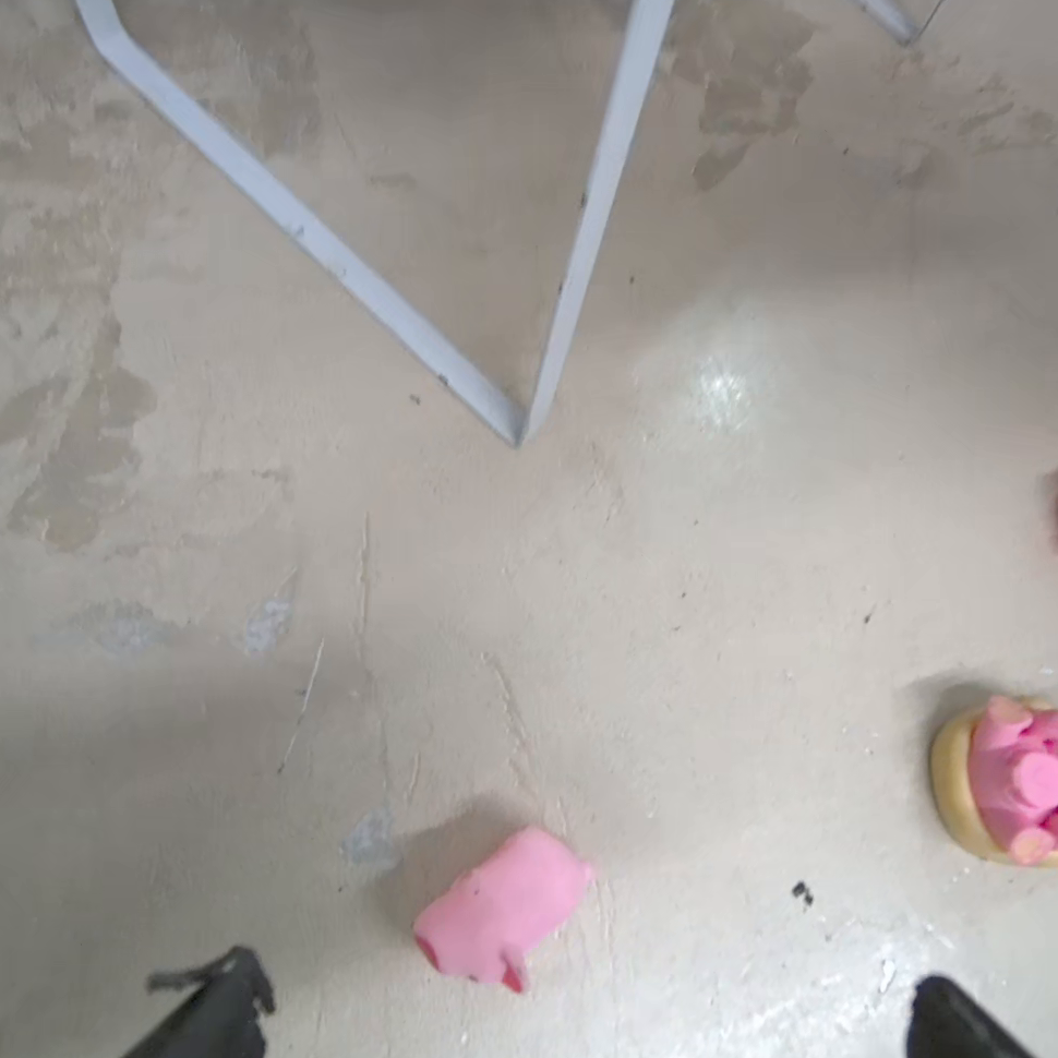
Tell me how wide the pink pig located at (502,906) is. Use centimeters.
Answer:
about 2.8 cm
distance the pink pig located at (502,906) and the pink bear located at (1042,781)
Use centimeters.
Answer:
about 17.1 cm
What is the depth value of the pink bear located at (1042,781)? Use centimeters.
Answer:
about 22.9 cm
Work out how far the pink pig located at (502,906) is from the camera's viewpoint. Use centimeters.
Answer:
about 19.2 cm
